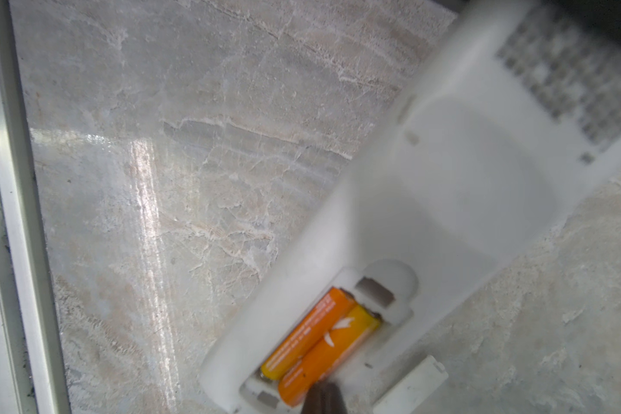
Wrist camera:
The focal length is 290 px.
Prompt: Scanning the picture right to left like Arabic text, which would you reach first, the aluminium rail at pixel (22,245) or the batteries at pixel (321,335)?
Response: the batteries

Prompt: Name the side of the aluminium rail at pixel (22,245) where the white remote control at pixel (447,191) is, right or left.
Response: right

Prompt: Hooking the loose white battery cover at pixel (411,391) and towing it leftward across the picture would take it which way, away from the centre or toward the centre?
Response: toward the centre

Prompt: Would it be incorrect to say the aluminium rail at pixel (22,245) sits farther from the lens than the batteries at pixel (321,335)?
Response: no

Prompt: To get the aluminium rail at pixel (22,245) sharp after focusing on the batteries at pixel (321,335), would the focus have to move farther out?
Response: yes

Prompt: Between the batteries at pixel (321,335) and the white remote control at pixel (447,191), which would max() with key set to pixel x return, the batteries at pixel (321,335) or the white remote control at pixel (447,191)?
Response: the white remote control

